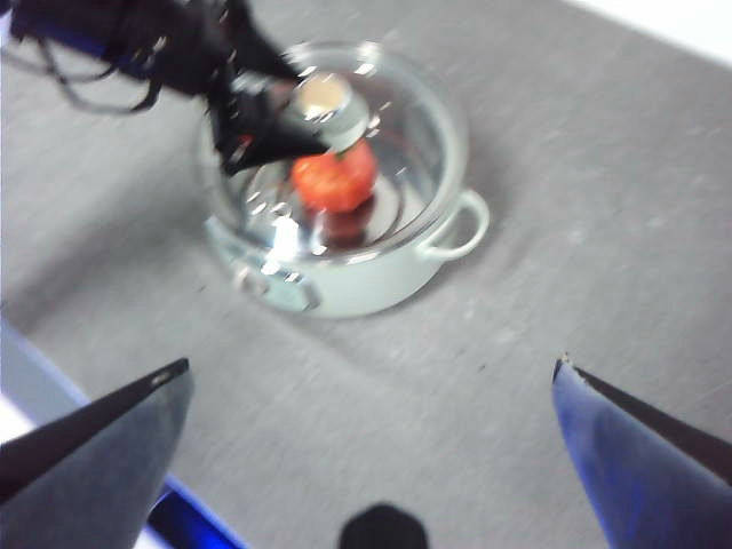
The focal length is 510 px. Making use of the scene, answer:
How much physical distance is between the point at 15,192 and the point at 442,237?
1.669ft

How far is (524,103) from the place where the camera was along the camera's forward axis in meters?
0.643

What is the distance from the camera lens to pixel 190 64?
1.189ft

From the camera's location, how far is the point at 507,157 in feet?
1.999

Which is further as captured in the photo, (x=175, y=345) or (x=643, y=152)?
(x=643, y=152)

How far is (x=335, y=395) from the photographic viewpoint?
495mm

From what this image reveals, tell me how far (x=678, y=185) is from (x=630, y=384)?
0.246 m

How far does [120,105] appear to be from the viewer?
2.166ft

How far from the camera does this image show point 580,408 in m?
0.116

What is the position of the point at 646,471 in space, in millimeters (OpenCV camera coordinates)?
(50, 36, 95)

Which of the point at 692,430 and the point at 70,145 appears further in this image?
the point at 70,145

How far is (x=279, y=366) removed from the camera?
50.8cm

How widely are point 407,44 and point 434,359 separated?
435mm

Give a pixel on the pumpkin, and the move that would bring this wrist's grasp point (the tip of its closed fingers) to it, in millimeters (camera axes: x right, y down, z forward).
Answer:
(334,177), offset (-38, -115, 347)

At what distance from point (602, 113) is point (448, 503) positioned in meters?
0.483

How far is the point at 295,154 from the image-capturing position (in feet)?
1.364

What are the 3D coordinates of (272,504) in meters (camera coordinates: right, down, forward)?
(-0.090, 0.204, 0.454)

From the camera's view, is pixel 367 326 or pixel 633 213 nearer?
pixel 367 326

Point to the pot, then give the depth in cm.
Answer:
(353,287), 44.6 cm
